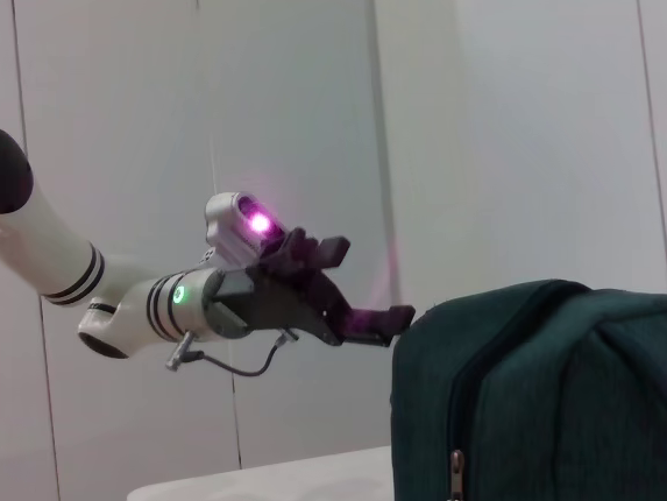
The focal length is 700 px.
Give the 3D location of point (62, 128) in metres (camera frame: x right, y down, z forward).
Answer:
(-0.539, -0.242, 1.421)

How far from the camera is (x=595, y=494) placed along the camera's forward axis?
334mm

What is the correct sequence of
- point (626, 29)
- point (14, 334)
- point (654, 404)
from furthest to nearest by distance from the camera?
point (14, 334) > point (626, 29) > point (654, 404)

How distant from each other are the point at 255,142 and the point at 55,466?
0.765 m

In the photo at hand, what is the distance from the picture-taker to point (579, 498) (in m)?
0.334

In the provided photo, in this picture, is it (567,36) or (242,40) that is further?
(242,40)

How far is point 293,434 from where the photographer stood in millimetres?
1488

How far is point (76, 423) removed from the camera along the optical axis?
1.438 meters

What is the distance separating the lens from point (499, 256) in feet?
3.470

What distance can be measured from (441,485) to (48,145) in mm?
1282

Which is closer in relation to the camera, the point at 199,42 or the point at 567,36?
the point at 567,36

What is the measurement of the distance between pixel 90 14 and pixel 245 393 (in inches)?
32.29

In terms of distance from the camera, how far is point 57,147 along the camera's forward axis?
1423mm

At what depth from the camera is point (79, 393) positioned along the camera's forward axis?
144.0cm

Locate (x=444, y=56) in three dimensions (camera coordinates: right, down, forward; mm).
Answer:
(179, -313, 1141)

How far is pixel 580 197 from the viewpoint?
34.12 inches

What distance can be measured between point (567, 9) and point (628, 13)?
0.098 m

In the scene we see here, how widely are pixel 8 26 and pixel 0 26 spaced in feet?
0.050

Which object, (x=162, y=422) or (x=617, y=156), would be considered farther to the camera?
(x=162, y=422)

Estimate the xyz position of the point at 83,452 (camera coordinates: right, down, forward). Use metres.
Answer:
(-0.504, 0.407, 1.439)

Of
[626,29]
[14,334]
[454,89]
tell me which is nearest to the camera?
[626,29]

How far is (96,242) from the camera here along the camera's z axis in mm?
1441

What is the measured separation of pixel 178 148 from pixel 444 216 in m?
0.572
